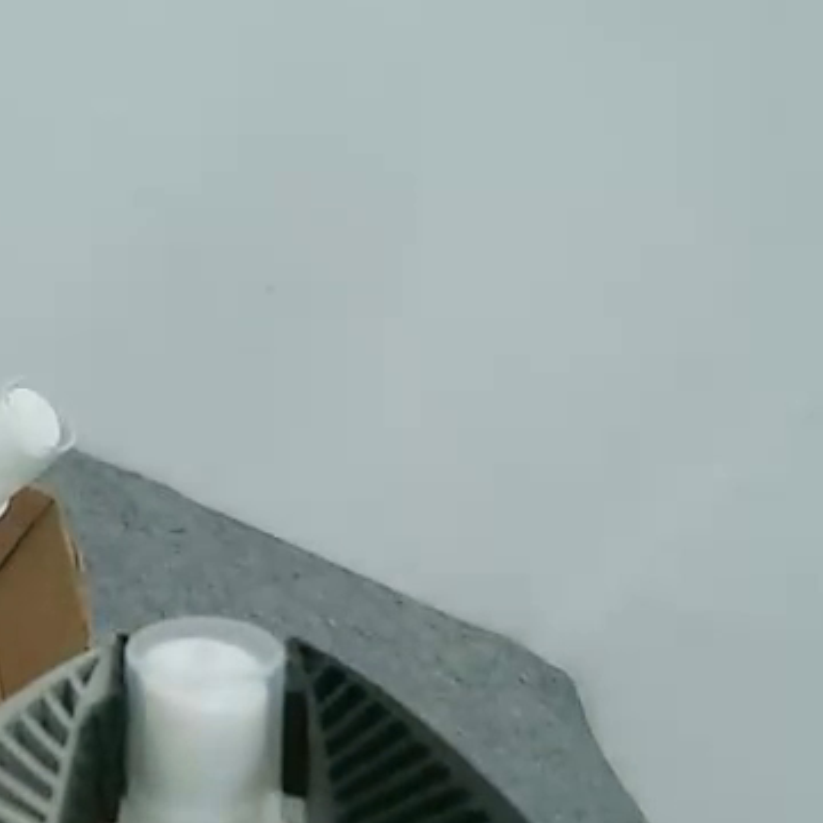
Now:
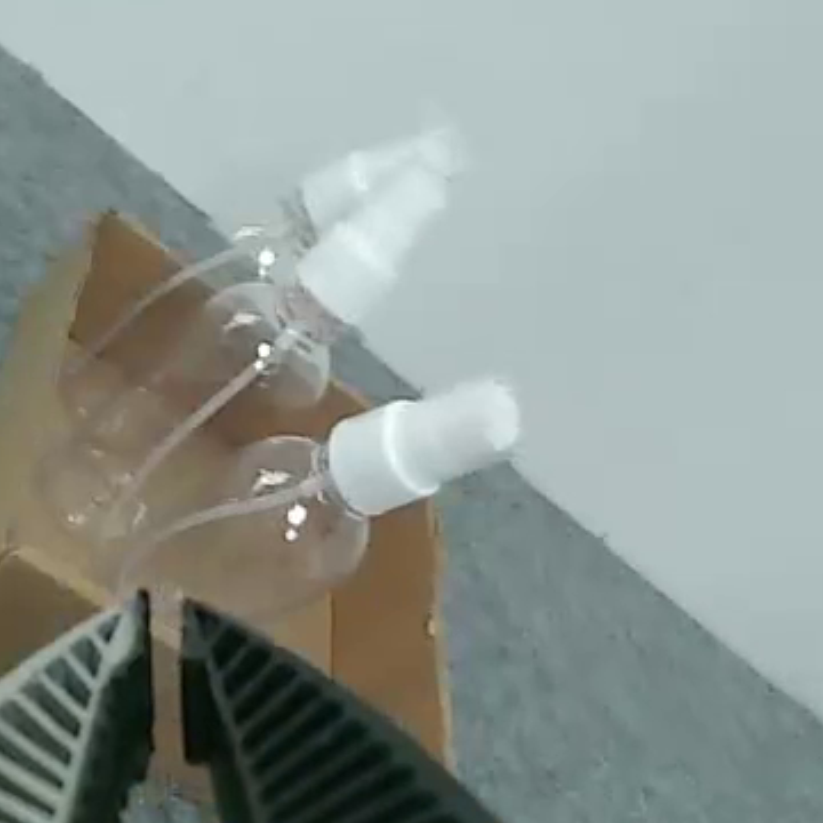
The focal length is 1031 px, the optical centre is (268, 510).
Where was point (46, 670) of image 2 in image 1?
on the gripper
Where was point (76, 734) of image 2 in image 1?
on the gripper
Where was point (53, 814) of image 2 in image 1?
on the gripper
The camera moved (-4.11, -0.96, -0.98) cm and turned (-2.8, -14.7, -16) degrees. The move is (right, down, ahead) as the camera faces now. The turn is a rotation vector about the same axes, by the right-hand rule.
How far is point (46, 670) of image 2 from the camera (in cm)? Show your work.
In image 1: it moves with the camera, so can't triangulate
Estimated depth ≈ 11.6 cm
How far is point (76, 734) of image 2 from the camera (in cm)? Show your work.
In image 1: it moves with the camera, so can't triangulate
Estimated depth ≈ 10.6 cm
